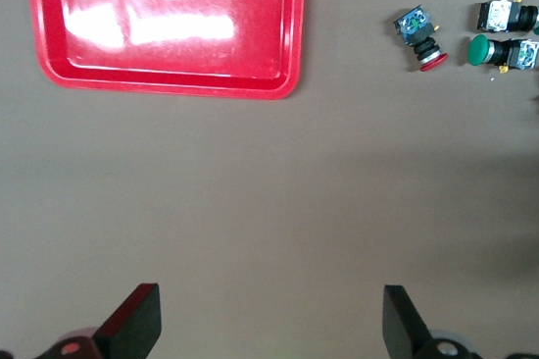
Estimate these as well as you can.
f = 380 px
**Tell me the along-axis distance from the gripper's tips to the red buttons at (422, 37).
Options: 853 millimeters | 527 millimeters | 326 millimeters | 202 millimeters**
326 millimeters

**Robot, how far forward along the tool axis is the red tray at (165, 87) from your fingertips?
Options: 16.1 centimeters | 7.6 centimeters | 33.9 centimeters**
33.9 centimeters

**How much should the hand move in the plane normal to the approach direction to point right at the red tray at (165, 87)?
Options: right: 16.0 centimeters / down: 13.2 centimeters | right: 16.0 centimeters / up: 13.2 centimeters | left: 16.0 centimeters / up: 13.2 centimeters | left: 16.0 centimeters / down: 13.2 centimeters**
left: 16.0 centimeters / up: 13.2 centimeters

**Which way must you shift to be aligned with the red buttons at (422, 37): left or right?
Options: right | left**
right

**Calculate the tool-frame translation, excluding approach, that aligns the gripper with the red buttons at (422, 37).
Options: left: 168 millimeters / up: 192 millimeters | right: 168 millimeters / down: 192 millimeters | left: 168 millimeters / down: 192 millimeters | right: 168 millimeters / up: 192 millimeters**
right: 168 millimeters / up: 192 millimeters

